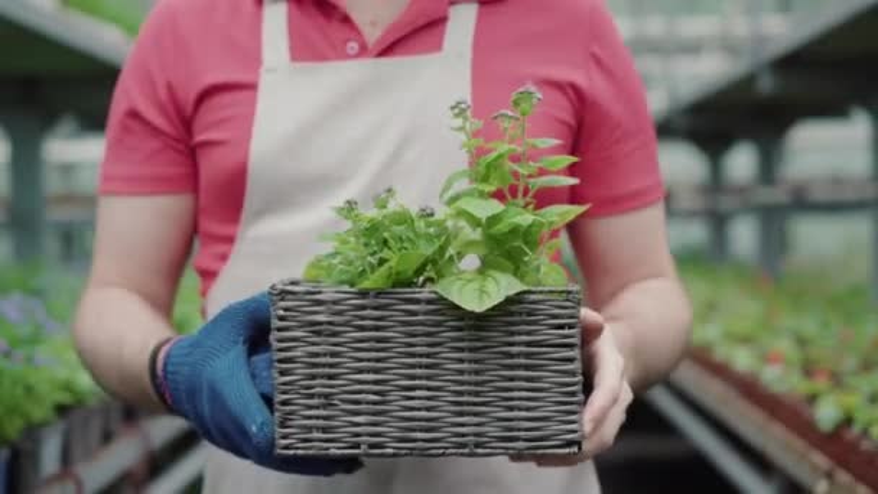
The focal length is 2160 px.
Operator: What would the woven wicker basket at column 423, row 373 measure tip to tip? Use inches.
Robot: 10.7 in.
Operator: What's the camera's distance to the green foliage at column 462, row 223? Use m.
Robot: 1.985 m.
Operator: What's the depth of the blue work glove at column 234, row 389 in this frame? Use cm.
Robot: 194.3 cm.
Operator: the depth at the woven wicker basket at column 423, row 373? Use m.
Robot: 1.910 m.
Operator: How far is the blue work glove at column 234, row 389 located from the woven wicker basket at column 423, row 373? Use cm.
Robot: 17.4 cm.
